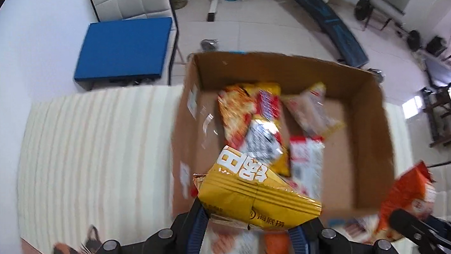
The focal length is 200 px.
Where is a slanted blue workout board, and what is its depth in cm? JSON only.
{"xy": [121, 49], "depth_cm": 63.5}
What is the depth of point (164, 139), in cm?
37.6
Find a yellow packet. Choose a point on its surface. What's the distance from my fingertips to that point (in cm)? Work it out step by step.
Where the fingertips would meet: at (245, 195), depth ≈ 13.1 cm
Yellow packet: at (239, 188), depth ≈ 8.7 cm
Ahead = object depth - fingertip depth = 8.7 - 13.1 = -4.4 cm
Right of the fingertips ≈ -0.2 cm
Down from the fingertips ≈ -1.5 cm
Distance = √(ahead² + right² + down²) = √((-4.4)² + (-0.2)² + (-1.5)²) = 4.7 cm
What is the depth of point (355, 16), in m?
1.50
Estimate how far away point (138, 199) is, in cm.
33.7
